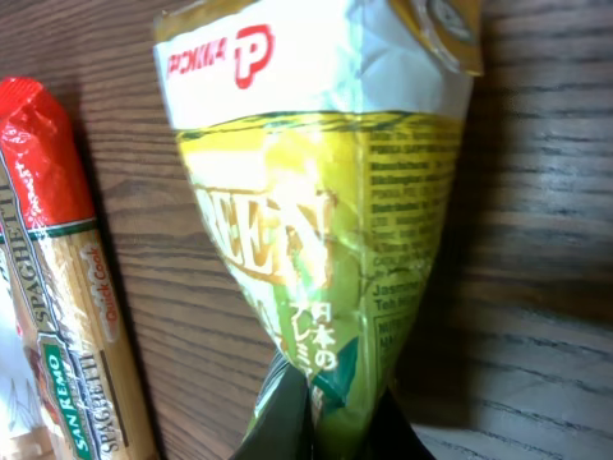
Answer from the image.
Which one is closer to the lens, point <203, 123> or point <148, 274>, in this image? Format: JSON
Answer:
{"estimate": "point <203, 123>"}
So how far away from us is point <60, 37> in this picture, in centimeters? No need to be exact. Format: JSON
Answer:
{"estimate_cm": 20}
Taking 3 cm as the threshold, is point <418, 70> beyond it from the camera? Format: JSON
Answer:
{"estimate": true}
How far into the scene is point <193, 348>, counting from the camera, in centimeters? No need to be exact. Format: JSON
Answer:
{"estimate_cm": 19}
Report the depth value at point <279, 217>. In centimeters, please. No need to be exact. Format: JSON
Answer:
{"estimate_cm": 7}
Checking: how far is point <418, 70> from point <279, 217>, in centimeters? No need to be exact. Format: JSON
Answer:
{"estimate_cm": 3}
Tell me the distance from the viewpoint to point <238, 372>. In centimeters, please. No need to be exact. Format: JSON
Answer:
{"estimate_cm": 18}
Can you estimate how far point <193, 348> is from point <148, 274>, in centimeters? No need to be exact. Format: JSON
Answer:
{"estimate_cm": 4}
